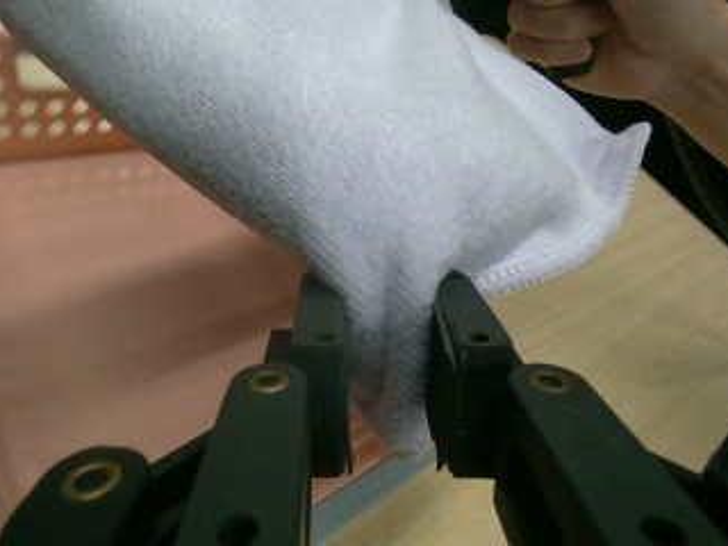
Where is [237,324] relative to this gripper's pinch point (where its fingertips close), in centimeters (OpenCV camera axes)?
(-8.0, 2.4, 18.0)

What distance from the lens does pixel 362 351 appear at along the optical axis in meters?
0.098

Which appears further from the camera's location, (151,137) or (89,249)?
(89,249)

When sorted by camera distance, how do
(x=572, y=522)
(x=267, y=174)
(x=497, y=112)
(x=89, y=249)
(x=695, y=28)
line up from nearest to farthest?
(x=572, y=522), (x=267, y=174), (x=497, y=112), (x=695, y=28), (x=89, y=249)

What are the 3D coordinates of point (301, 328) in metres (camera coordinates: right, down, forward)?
(-0.010, 0.009, 0.081)

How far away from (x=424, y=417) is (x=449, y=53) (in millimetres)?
89

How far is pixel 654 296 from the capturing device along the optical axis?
1.696ft

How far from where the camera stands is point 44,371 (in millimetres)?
232

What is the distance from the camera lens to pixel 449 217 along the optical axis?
0.099 m

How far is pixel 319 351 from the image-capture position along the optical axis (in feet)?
0.249

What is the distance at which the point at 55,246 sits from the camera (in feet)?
0.901

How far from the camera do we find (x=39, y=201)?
0.288 meters

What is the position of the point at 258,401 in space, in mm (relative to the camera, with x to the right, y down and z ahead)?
(-14, 17, 64)

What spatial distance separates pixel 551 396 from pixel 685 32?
0.258 meters

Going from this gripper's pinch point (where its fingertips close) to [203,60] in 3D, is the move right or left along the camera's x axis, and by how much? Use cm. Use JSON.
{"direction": "left", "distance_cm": 3.2}

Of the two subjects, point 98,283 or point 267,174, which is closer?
point 267,174

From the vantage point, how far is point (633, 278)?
523mm

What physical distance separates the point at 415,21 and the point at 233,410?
0.111 meters

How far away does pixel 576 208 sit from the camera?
0.151 meters

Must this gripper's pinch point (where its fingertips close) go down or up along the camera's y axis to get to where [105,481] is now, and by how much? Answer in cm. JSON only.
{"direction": "down", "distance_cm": 1.7}

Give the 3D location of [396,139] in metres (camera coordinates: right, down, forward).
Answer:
(0.006, -0.026, 0.096)

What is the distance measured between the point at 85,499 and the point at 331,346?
0.038 m

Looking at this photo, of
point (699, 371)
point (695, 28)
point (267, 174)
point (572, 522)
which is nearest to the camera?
point (572, 522)

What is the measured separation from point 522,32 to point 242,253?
0.690 ft

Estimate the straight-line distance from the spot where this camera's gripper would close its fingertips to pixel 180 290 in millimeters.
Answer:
211

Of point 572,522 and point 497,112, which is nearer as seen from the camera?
point 572,522

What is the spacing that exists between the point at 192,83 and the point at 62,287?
0.746ft
